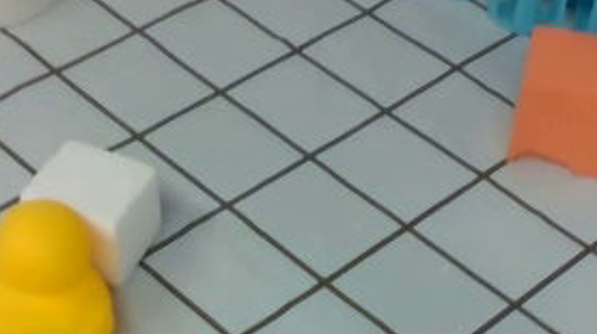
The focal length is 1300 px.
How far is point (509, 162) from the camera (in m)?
0.473
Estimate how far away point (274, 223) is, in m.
0.448
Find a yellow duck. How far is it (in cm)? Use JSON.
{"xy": [35, 315], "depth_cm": 38.4}
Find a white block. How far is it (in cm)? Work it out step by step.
Position in the image: (108, 186)
Endpoints: (56, 155), (150, 244)
Apparent size = √((150 − 56)² + (244 − 155)²) = 129 px
Actual size ≈ 4.2 cm
Depth = focal length × actual size ÷ apparent size = 1300 × 4.2 ÷ 129 = 42.3 cm
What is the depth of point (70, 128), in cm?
48.5
